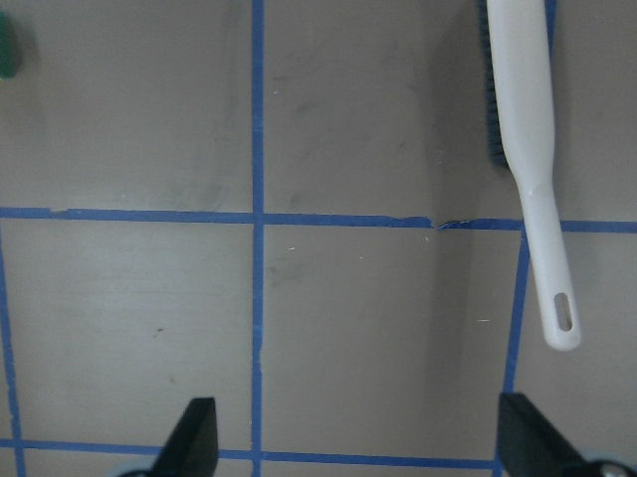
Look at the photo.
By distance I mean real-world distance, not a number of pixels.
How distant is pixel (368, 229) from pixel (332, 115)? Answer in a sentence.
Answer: distance from pixel (332, 115) to pixel (368, 229) is roughly 10.4 centimetres
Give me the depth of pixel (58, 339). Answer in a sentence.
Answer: Pixel (58, 339) appears at a camera distance of 44.4 centimetres.
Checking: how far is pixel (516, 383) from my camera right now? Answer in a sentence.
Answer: The distance from the camera to pixel (516, 383) is 43.5 centimetres.
